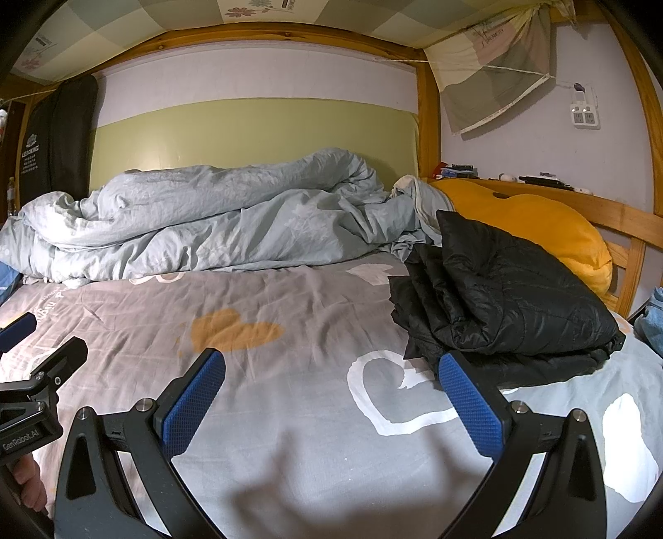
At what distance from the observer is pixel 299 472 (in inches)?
5.63

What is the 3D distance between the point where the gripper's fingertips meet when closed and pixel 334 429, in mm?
102

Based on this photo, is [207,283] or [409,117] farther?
[409,117]

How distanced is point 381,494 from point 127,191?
771 millimetres

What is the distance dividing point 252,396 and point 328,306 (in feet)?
0.675

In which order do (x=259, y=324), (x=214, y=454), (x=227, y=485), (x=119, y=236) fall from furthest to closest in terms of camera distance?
(x=119, y=236)
(x=259, y=324)
(x=214, y=454)
(x=227, y=485)

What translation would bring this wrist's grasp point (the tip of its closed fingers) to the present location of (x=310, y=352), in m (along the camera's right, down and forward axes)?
(-0.023, 0.050, 0.158)

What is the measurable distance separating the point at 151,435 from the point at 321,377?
0.209 metres

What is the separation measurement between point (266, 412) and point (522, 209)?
0.599 meters

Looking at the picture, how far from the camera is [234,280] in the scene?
0.496m

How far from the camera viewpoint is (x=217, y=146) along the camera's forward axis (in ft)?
2.606

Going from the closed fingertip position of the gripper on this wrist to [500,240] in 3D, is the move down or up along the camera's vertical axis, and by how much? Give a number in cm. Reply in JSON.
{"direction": "up", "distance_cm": 8.1}

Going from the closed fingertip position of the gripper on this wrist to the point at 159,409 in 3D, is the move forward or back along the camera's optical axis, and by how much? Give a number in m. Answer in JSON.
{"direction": "back", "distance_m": 0.070}

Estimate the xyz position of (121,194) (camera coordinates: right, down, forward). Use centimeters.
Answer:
(-55.5, -22.0, 48.0)

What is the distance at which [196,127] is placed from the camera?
74.3cm

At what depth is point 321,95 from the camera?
0.843 m

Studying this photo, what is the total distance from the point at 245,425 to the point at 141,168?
1.007 metres

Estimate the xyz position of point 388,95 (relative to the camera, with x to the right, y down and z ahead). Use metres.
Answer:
(0.262, -0.817, 0.913)

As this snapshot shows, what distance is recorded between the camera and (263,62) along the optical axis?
72.2 cm

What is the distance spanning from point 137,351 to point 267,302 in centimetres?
22.9

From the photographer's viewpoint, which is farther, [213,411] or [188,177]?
[188,177]

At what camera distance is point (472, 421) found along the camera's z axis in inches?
2.64

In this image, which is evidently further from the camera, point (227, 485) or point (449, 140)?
point (449, 140)

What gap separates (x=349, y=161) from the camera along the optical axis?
0.829 metres

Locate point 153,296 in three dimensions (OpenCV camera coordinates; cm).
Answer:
(-34.6, 3.7, 41.3)

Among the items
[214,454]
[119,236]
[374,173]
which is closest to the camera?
[214,454]

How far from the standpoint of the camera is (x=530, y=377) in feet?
0.586
